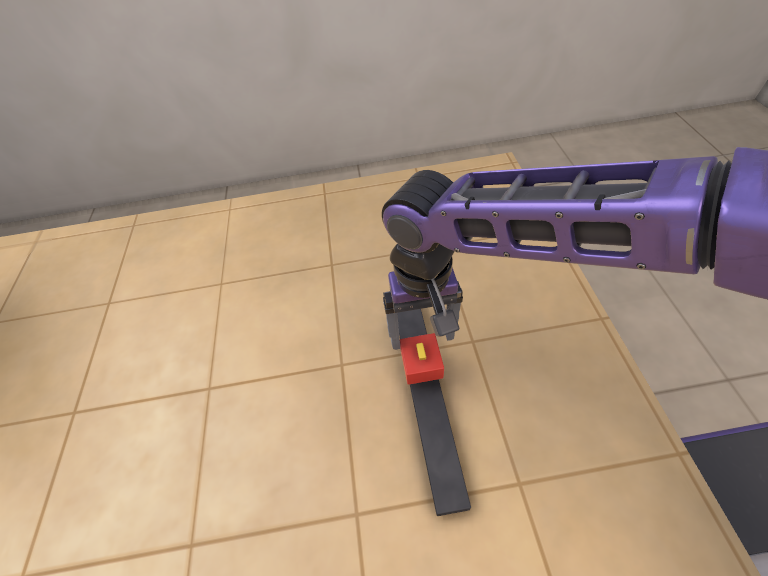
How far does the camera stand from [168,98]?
1.76 m

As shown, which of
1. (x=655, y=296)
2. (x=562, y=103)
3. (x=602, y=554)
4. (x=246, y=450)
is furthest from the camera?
(x=562, y=103)

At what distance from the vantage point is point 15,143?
1.81m

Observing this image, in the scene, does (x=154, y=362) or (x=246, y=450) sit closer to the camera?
(x=246, y=450)

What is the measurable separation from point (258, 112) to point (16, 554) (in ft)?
5.79

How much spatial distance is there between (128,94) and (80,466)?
5.509ft

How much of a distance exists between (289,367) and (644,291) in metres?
1.45

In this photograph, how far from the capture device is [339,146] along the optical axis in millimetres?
2070

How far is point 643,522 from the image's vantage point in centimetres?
50.8

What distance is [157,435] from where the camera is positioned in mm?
627

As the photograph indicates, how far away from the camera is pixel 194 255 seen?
0.85 meters

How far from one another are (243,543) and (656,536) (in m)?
0.52

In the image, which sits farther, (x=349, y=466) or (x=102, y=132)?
(x=102, y=132)

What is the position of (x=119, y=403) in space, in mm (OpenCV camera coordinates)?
(-431, 188, 664)

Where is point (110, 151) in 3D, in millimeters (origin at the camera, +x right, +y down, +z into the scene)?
(-1280, -639, 1908)

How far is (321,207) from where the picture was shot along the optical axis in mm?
911

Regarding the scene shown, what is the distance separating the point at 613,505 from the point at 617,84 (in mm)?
2174

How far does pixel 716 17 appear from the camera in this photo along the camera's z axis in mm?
1849

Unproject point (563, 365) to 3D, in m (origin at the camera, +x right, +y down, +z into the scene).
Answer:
(0.282, 0.122, 0.640)

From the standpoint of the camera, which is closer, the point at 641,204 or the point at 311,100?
the point at 641,204

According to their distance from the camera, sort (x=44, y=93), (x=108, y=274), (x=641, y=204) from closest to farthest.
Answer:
1. (x=641, y=204)
2. (x=108, y=274)
3. (x=44, y=93)

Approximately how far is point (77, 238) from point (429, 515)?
935mm

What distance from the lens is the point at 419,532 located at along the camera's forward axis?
1.711ft
